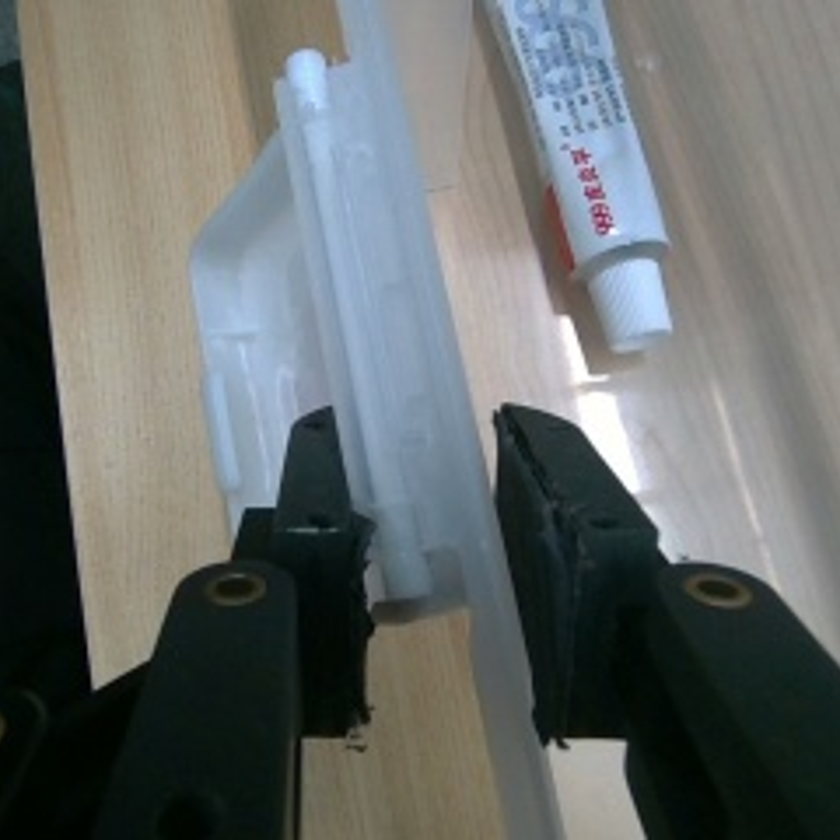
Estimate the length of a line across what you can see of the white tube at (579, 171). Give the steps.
Real span ≈ 2.0 cm
Endpoints: (546, 180), (641, 155)
Span in the image = √((641 - 546)² + (180 - 155)²) = 98 px
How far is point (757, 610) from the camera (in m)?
0.065
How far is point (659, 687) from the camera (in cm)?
6.8
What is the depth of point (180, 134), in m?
0.198
